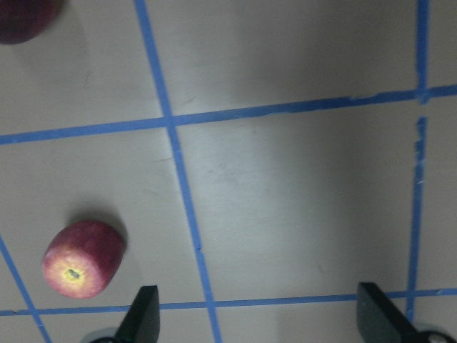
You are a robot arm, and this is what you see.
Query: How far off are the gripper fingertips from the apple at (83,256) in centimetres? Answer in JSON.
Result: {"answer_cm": 23}
